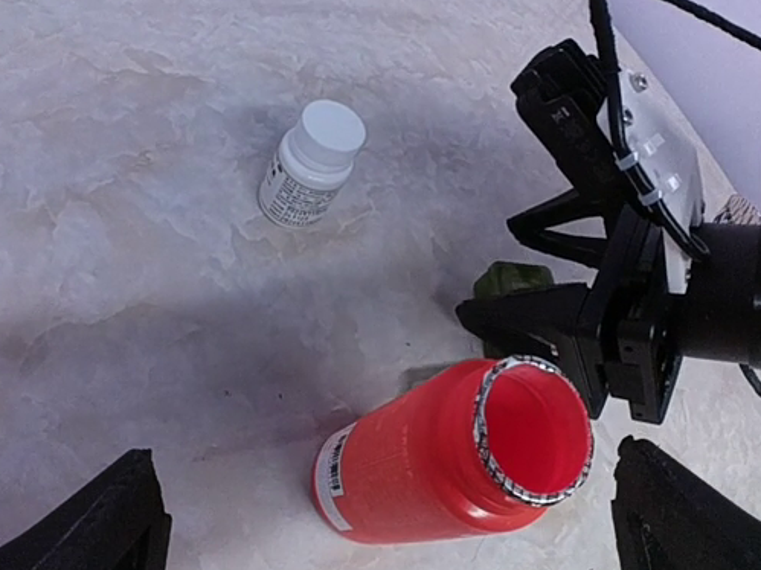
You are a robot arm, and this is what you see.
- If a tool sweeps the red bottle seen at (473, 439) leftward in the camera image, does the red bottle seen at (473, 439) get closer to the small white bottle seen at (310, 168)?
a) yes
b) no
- a
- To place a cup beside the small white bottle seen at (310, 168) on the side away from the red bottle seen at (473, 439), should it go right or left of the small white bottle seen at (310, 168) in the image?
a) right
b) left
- b
